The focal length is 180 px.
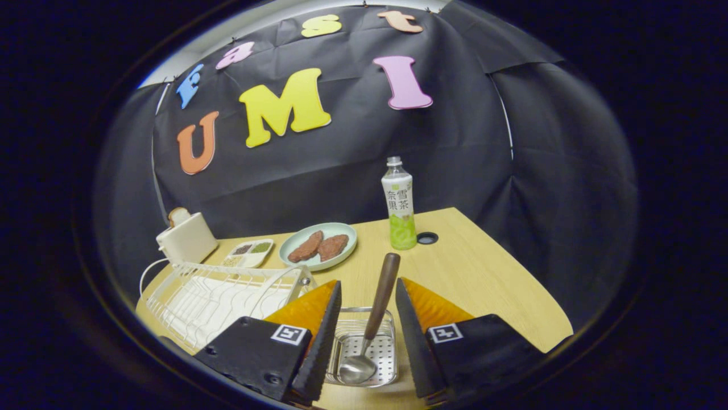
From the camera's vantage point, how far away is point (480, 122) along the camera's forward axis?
534 millimetres

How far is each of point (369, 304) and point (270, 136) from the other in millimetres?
656

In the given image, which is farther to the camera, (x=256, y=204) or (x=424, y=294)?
(x=256, y=204)

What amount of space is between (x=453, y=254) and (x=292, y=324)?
32.7 centimetres

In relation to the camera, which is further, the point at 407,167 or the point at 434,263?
the point at 407,167

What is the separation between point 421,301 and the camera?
0.103m

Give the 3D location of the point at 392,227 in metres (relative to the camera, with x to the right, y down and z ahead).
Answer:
(0.048, 0.040, 0.369)

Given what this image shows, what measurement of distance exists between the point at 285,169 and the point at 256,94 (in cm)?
39.4

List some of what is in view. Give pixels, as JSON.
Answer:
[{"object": "basket", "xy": [364, 341]}, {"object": "dish rack", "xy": [222, 296]}]

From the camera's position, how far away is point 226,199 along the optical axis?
602 mm

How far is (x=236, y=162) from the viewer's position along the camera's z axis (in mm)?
556

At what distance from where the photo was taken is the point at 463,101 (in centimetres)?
50.7

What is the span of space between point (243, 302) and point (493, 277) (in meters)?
0.443

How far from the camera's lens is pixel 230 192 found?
59.5 cm

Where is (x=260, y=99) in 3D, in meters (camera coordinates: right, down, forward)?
(-0.413, -0.482, 0.469)

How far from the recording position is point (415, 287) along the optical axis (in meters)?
0.123

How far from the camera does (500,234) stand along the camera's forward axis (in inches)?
28.11

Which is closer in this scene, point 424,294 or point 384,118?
point 424,294
